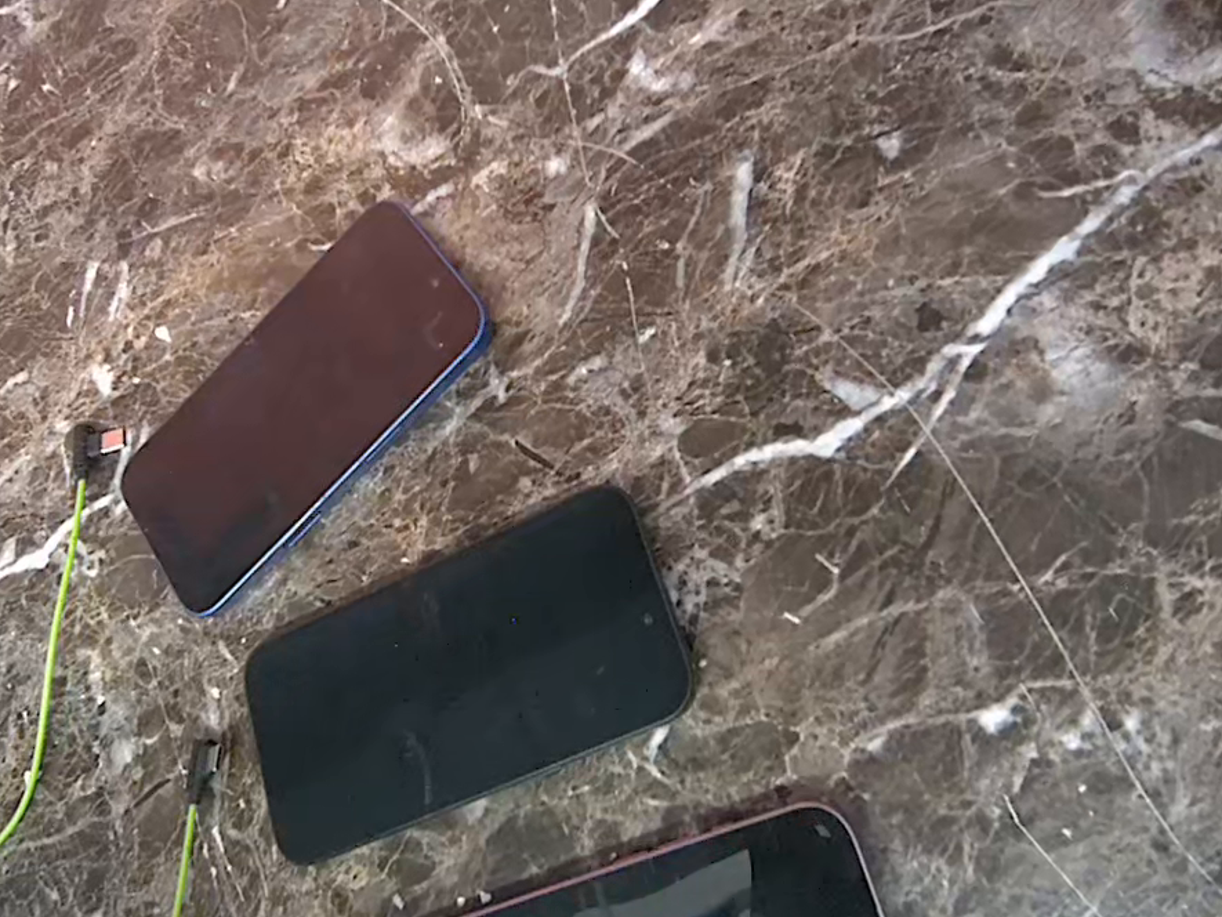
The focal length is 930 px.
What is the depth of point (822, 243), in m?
0.296
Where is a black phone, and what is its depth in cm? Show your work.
Pixel: (514, 656)
Edges: (260, 757), (663, 590)
Size in pixels = sqrt((663 - 260)^2 + (757 - 590)^2) = 436 px
Real size ≈ 14.5 cm
Depth = focal length * real size / size in pixels = 930 * 14.5 / 436 = 30.9 cm
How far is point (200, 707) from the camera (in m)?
0.329
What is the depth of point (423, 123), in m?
0.352
